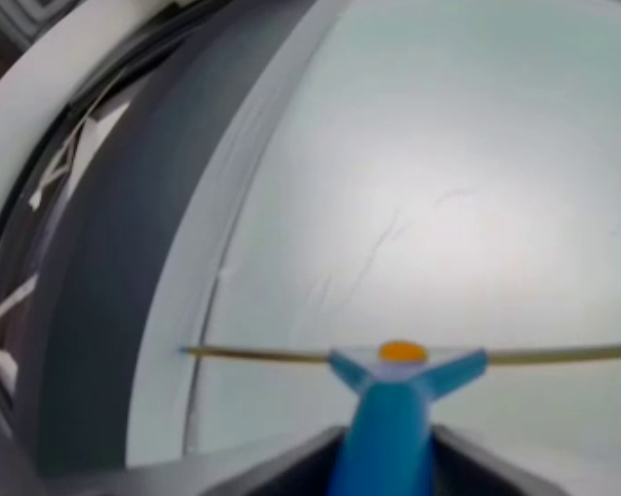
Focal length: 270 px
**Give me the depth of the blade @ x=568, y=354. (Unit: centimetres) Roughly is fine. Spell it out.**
eleven centimetres

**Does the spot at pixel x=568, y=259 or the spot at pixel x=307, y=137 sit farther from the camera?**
the spot at pixel x=307, y=137

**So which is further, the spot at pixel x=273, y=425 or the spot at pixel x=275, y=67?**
the spot at pixel x=275, y=67

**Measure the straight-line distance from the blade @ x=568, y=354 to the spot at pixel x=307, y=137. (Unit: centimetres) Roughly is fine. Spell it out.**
thirty centimetres

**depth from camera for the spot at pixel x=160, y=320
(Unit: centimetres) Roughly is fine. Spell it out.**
twenty centimetres

